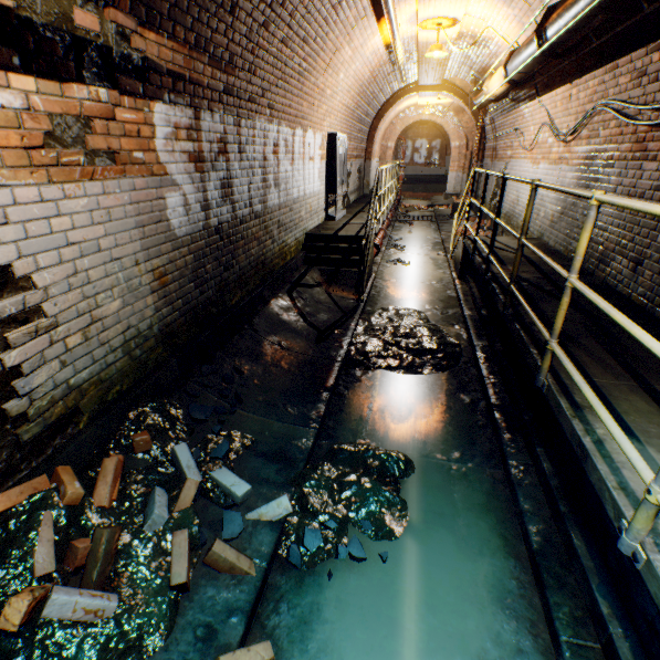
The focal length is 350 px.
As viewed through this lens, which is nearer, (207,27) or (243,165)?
(207,27)

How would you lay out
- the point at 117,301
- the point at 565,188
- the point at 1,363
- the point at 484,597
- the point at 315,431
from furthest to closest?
the point at 315,431 > the point at 117,301 > the point at 565,188 > the point at 484,597 > the point at 1,363

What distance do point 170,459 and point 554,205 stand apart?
23.3 feet

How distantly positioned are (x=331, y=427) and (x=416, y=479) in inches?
37.4

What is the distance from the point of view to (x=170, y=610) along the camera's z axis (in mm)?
1938

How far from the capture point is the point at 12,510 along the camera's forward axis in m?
1.94

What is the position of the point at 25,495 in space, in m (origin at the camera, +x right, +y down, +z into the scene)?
(-1.72, 0.94, 2.00)

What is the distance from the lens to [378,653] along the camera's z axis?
1.93 metres

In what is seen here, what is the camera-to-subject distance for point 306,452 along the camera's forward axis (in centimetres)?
306

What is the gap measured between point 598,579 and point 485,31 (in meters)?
9.12

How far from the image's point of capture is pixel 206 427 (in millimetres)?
3113

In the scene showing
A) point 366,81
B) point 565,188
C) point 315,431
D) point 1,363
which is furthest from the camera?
point 366,81

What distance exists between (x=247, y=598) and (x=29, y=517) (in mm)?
1284

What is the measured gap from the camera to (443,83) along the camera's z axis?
1287 centimetres

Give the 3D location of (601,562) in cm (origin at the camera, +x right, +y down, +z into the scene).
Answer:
(159, 135, 208)

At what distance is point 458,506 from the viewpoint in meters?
2.73

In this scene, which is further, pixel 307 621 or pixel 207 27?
pixel 207 27

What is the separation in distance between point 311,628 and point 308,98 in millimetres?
7160

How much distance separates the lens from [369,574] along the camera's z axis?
2290mm

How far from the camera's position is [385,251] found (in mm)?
10083

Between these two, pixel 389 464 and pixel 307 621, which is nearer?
pixel 307 621

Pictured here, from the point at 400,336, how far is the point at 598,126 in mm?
3958

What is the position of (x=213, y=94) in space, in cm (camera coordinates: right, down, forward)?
(-117, -237, 354)
